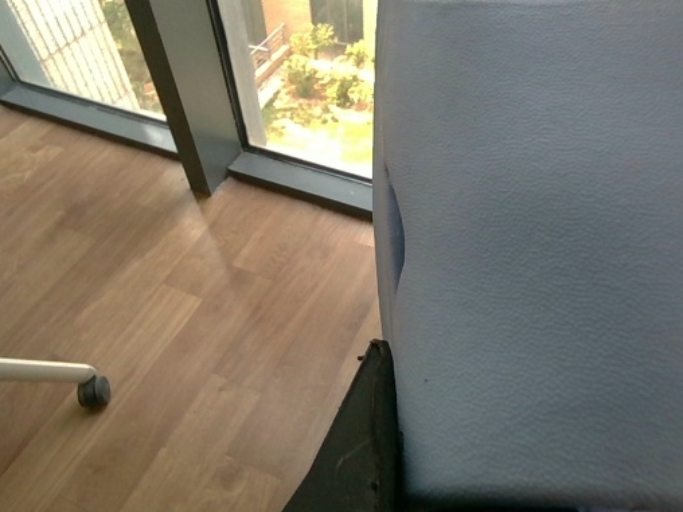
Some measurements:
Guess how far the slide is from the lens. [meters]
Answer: The camera can't see the slide from here.
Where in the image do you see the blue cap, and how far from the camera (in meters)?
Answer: I can't see the blue cap here.
